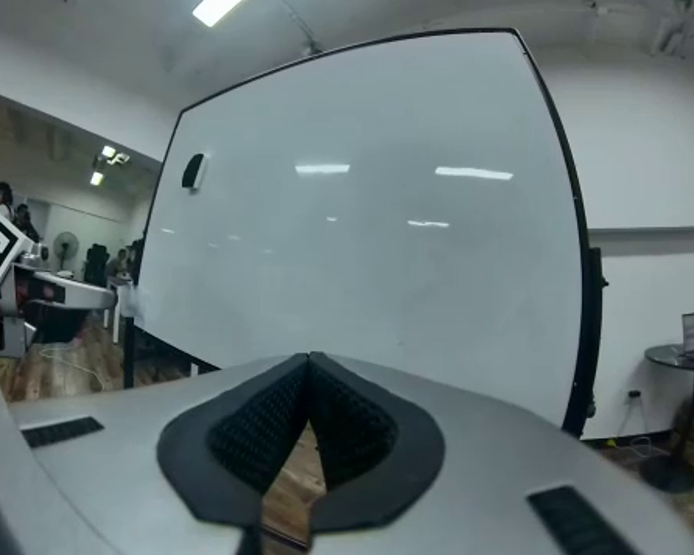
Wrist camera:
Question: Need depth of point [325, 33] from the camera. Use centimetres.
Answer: 150.4 centimetres.

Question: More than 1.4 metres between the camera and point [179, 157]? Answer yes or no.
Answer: No.

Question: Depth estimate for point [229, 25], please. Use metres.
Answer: That's 1.310 metres.

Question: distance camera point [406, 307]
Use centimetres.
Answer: 42.5 centimetres or so.

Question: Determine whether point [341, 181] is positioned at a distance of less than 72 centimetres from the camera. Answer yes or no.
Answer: Yes.

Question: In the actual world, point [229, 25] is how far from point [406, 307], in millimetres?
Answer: About 2909 millimetres apart.

